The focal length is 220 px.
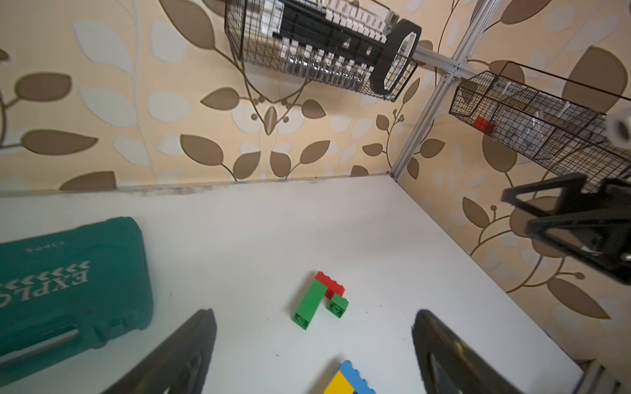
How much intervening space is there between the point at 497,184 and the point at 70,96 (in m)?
1.04

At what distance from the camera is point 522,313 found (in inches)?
21.90

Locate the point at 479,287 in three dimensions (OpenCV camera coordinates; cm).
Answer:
(44.1, 22.6, 58.5)

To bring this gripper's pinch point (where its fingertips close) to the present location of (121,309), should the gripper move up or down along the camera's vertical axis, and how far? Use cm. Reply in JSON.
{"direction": "down", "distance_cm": 9.2}

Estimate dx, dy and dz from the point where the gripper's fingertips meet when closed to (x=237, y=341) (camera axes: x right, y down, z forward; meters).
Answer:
(-0.124, 0.167, 0.257)

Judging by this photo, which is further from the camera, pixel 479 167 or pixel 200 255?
pixel 479 167

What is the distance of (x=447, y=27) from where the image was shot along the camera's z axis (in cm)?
63.2

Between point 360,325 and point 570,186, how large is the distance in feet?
1.21

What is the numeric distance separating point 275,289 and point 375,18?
0.53m

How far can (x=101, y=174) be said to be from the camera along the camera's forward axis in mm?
487

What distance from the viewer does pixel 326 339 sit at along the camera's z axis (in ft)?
1.28

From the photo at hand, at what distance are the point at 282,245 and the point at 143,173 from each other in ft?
1.22

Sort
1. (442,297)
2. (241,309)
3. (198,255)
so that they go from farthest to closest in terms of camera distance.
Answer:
1. (442,297)
2. (198,255)
3. (241,309)

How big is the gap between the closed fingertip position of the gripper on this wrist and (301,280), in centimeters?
38.2

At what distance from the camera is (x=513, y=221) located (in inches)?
25.06

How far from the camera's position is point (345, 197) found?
0.72m

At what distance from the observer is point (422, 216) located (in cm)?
75.7

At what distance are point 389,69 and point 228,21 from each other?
12.80 inches

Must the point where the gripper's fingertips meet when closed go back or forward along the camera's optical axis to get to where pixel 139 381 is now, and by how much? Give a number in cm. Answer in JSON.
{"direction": "back", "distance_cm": 3.7}

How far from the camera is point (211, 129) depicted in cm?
53.6

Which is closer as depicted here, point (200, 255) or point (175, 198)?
point (200, 255)

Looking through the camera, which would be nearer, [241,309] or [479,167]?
[241,309]

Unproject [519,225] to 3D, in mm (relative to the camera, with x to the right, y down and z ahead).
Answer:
(585, 77, 624)

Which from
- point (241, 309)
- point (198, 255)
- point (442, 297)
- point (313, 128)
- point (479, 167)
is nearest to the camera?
point (241, 309)

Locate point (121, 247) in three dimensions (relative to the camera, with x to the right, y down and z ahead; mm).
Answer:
(-312, 77, 354)

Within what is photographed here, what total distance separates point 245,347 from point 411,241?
50.4cm

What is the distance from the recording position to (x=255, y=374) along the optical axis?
32.8 centimetres
